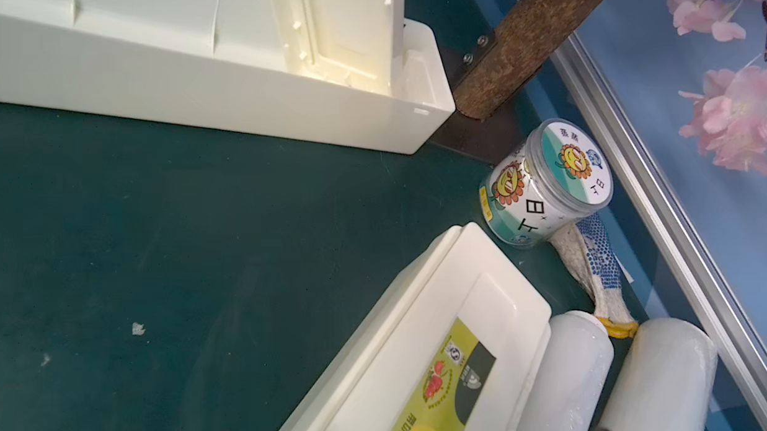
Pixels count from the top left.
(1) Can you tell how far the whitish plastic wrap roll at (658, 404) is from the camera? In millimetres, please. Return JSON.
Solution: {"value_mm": 340}
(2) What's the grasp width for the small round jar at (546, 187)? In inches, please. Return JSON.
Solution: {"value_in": 2.9}
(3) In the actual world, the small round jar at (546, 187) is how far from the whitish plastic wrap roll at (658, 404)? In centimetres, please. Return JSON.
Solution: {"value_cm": 18.9}
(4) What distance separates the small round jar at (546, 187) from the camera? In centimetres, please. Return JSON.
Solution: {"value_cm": 34.3}
